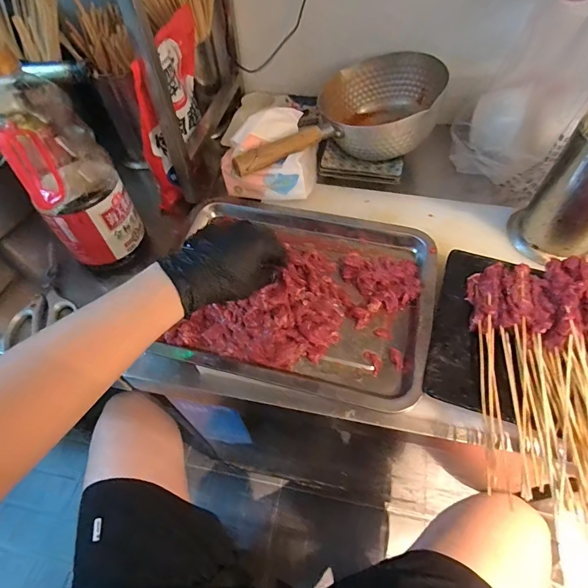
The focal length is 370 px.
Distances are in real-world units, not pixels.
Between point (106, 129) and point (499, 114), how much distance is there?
64.0cm

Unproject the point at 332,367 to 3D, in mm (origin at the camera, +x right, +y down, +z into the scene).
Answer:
(45, 85, 434)

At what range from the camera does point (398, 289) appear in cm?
48.5

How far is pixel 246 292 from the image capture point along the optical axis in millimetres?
392

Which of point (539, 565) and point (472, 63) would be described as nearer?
point (539, 565)

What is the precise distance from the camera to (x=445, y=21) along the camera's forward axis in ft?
1.829

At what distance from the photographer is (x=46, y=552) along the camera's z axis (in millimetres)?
1001

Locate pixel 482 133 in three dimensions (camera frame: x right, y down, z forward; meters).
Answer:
(0.302, -0.257, 0.599)

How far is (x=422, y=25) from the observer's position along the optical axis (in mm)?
572

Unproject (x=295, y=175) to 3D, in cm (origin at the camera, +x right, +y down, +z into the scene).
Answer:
(0.2, -17.4, 55.2)

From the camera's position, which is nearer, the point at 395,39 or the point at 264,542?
the point at 395,39

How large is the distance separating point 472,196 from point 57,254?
2.207 feet

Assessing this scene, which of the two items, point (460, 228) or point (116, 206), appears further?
point (460, 228)

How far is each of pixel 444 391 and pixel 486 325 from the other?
88 mm

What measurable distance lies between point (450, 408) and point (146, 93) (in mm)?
525

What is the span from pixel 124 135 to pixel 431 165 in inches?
22.15

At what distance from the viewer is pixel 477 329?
426mm

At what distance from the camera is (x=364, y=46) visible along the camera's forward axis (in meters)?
0.606

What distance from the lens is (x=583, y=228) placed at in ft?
1.513

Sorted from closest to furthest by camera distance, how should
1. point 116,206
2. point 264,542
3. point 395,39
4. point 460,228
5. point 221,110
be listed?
point 116,206
point 460,228
point 395,39
point 221,110
point 264,542

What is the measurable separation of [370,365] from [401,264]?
15.3cm

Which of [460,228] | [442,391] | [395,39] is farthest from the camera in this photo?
[395,39]

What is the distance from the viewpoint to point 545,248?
49.7 cm
